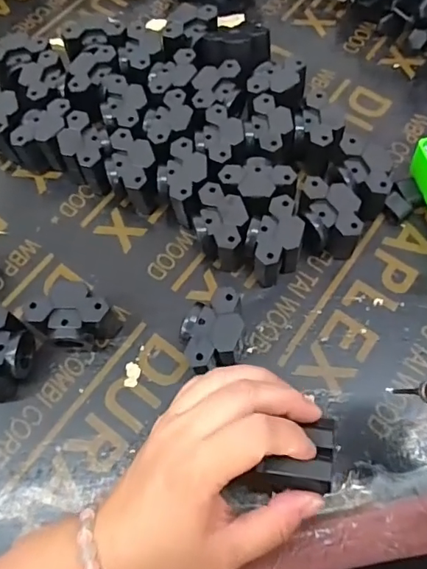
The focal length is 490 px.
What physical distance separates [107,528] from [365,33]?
482 millimetres

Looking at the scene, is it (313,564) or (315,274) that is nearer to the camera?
(313,564)

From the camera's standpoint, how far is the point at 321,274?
381mm

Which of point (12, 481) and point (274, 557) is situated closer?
point (274, 557)

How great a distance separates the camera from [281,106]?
394 mm

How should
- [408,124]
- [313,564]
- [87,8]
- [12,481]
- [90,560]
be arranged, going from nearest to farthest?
[90,560]
[313,564]
[12,481]
[408,124]
[87,8]

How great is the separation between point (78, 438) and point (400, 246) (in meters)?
0.281

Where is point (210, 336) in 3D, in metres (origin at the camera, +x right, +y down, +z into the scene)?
(-0.002, 0.034, 0.322)

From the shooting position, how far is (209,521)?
0.819 feet

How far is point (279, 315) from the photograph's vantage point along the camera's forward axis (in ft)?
1.215

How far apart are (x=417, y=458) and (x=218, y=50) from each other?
366mm

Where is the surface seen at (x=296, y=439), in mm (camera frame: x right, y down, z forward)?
(43, 79, 254)

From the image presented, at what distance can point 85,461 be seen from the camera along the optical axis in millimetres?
339

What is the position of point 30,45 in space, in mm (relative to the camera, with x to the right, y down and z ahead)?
(-165, -216, 436)

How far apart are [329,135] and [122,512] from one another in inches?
11.74

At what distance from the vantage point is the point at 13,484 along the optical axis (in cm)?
33.4

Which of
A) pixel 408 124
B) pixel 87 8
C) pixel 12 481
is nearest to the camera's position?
pixel 12 481

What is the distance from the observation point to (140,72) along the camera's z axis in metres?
0.422

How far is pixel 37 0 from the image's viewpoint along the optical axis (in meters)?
0.525

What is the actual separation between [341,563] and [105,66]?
41.9 cm

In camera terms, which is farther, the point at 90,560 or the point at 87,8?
the point at 87,8

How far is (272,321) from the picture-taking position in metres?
0.368

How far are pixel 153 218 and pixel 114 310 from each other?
85mm
